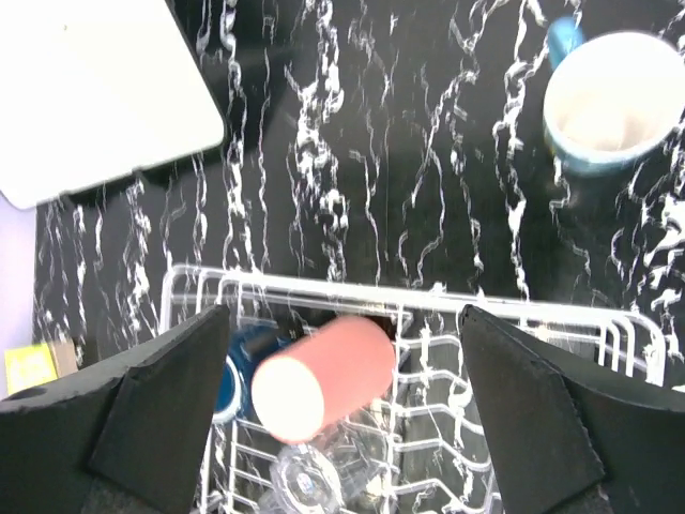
### the depth at the mug at (614, 95), in mm?
302 millimetres

### the depth at the salmon-pink tumbler, in mm?
303 millimetres

### Judging by the image, how wide do you think the salmon-pink tumbler is, in mm?
68 millimetres

